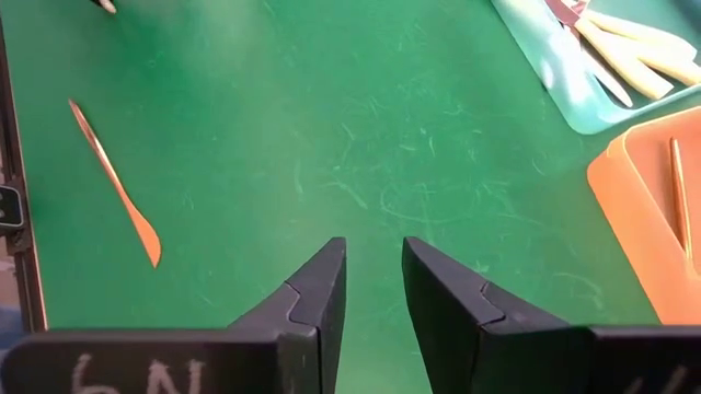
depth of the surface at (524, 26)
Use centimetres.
36.3 cm
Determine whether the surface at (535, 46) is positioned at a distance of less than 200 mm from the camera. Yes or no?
no
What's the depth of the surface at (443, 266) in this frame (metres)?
0.085 m
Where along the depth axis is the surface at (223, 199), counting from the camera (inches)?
14.1 in
